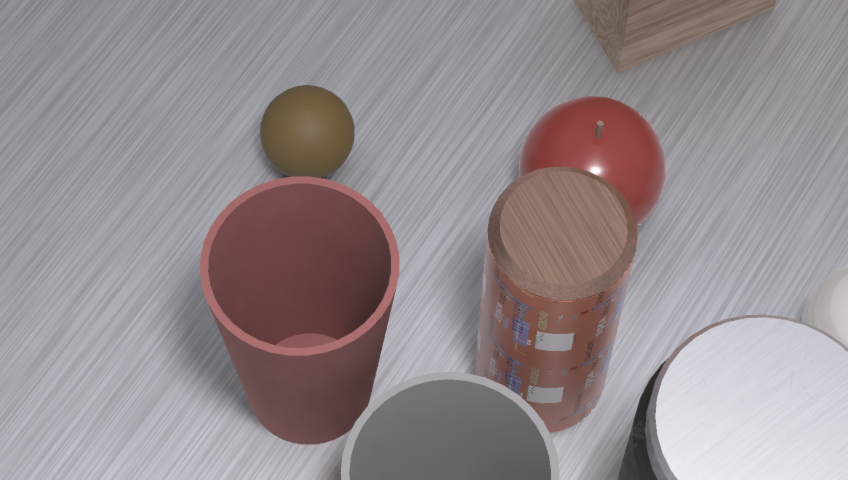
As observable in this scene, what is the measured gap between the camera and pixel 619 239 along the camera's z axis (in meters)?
0.752

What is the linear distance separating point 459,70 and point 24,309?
21.5cm

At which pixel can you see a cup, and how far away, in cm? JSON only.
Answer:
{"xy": [302, 295], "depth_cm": 85.0}

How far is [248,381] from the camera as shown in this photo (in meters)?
0.807

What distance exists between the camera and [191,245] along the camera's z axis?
89.8 centimetres

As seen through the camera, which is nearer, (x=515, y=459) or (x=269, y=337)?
(x=515, y=459)

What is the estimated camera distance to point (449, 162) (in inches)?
36.13

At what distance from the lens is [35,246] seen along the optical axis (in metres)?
0.896

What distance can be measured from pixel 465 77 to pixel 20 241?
204mm

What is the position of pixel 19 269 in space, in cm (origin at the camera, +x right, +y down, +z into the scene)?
(-16.8, 1.2, 89.1)

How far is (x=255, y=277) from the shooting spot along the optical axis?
82.4 cm

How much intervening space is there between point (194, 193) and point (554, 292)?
0.221m

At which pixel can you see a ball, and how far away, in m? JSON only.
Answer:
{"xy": [307, 132], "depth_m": 0.880}

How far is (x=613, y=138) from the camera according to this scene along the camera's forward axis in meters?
0.860

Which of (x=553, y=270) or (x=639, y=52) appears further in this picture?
(x=639, y=52)

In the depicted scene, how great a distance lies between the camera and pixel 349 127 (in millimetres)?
892

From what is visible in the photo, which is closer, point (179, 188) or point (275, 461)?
point (275, 461)

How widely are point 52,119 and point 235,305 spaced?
0.158 meters

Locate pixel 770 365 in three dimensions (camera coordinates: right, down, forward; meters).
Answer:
(0.115, 0.042, 0.711)
